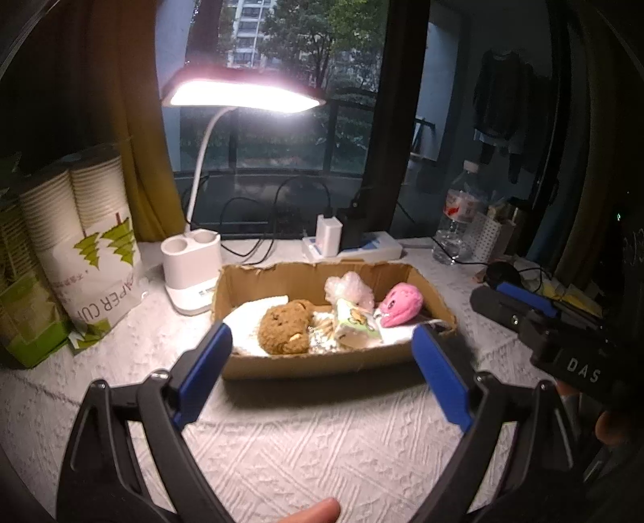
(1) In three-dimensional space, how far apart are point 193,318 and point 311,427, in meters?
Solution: 0.200
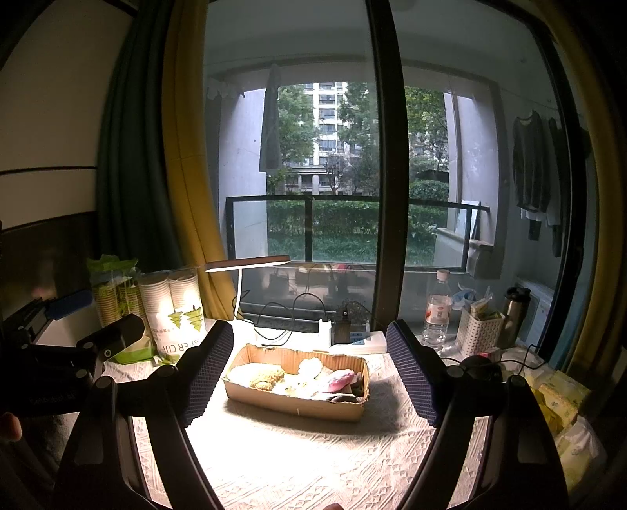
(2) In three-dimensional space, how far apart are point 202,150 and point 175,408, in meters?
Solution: 0.609
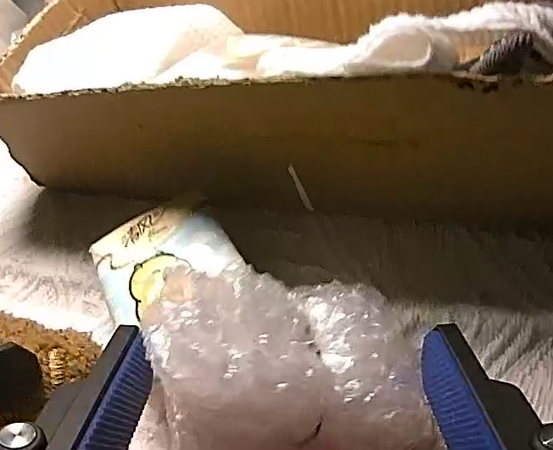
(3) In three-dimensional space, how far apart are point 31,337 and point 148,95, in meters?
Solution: 0.087
